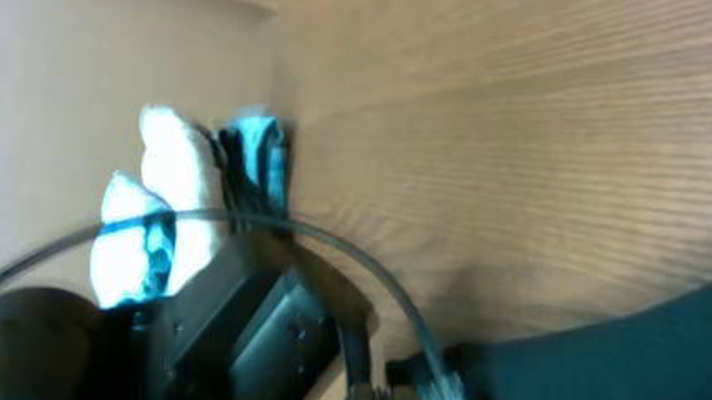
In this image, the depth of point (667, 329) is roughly 6.7 inches.
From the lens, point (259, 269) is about 7.7 inches away.
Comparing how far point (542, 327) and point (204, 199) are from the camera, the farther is point (204, 199).
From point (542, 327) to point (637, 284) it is 1.9 inches.
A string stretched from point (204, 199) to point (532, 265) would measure 15.4 inches.
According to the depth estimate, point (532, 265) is 9.7 inches from the camera.
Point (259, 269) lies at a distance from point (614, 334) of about 5.1 inches.
